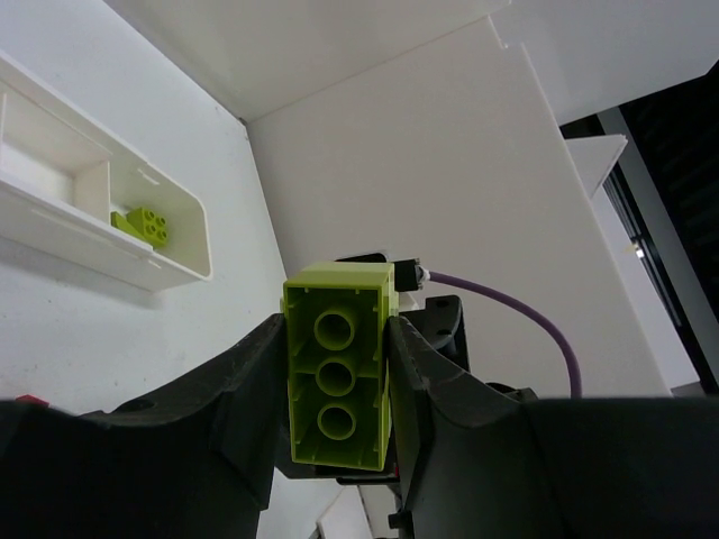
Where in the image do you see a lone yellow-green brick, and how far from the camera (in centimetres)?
144,225, 42 cm

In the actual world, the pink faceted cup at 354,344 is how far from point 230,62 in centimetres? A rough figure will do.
I can't answer that: there isn't a pink faceted cup in the photo.

